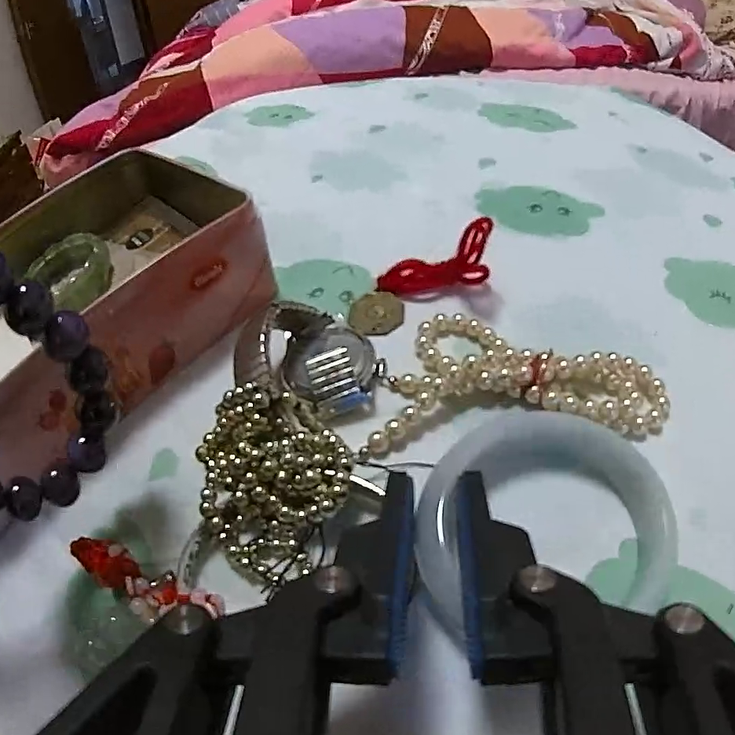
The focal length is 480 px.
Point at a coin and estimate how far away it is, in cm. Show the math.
Location: (380, 312)
Endpoints: (348, 313), (404, 313)
Span in pixels = 404 - 348 = 56 px
Physical span ≈ 2.3 cm
Depth = focal length * physical span / span in pixels = 480 * 2.3 / 56 = 19.7 cm
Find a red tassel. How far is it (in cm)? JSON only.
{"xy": [411, 277], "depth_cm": 19.7}
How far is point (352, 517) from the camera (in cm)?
13.3
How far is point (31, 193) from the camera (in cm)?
158.5
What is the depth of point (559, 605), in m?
0.07
